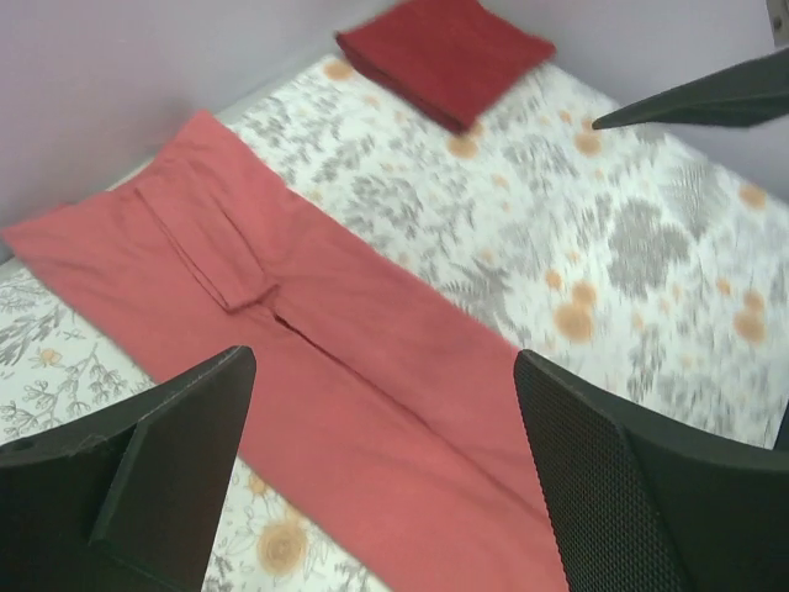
The pink cloth located at (385, 426): how far in front of the fingers, along the direction the hand points? [inches] No need to be exact. Leave out the unit.
5
